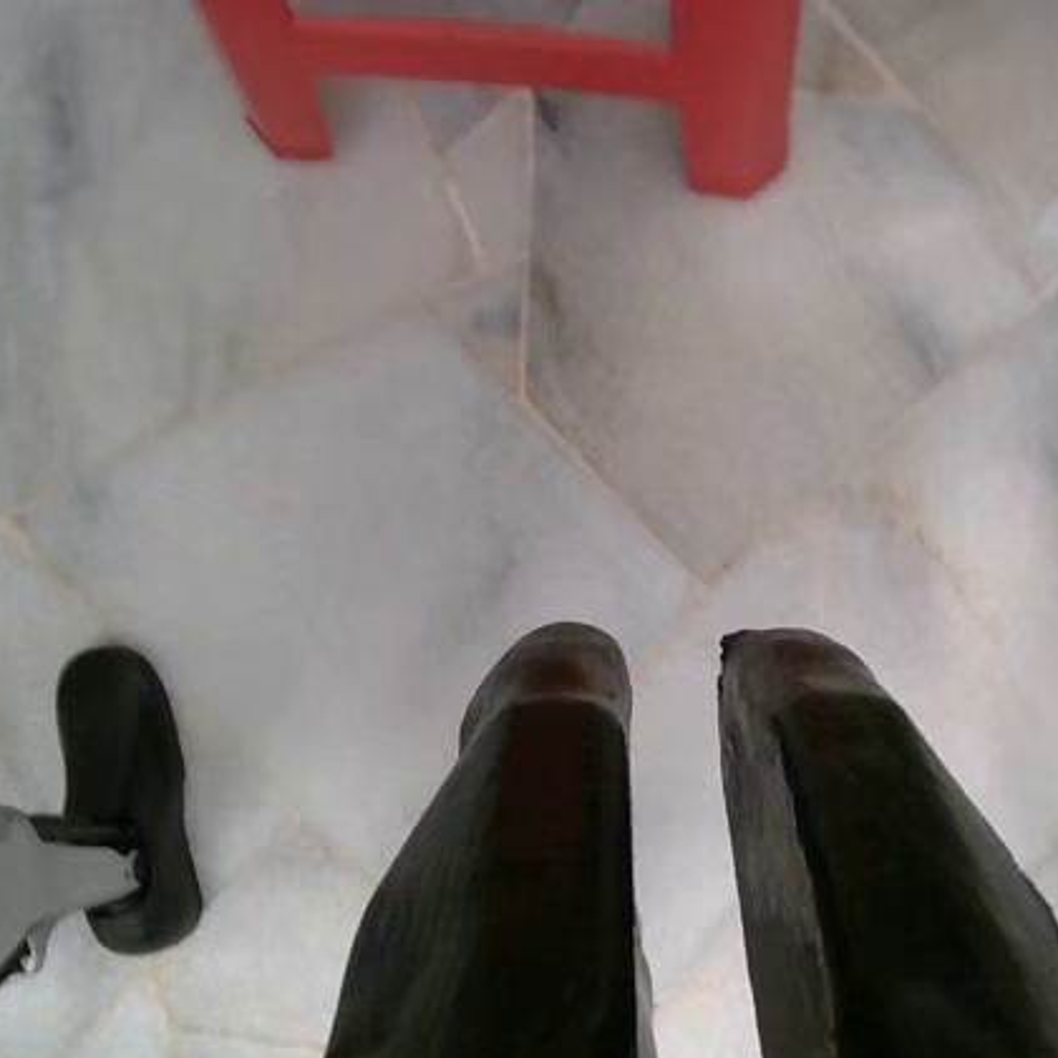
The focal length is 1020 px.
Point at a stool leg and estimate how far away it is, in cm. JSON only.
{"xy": [731, 44], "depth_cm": 49.2}
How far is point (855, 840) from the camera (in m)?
0.063
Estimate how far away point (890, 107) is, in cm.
65.1
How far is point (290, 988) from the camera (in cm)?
65.5
